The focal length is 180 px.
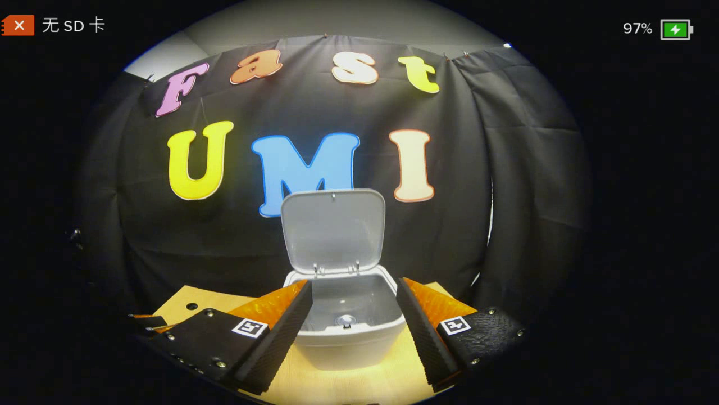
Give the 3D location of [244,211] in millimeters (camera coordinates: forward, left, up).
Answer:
(513, 375, -17)

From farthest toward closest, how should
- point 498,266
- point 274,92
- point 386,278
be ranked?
point 498,266, point 274,92, point 386,278

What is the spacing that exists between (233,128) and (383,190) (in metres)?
0.597

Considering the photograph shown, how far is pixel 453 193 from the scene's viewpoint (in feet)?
2.205

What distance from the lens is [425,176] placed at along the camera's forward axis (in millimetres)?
650

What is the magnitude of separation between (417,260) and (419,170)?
415mm

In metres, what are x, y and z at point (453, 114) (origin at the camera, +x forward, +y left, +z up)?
(0.627, -0.435, 0.474)

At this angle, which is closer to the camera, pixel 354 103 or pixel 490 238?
pixel 354 103

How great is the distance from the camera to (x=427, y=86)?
0.591 m

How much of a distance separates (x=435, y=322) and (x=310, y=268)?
0.310 metres

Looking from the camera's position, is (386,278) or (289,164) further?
(289,164)

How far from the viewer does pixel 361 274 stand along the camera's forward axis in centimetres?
35.5

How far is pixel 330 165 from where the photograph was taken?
0.564 meters

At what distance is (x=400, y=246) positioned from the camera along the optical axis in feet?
2.204

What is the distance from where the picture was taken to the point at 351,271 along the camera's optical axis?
35.5 centimetres

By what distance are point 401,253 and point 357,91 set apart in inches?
28.69

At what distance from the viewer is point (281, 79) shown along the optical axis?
0.457 meters
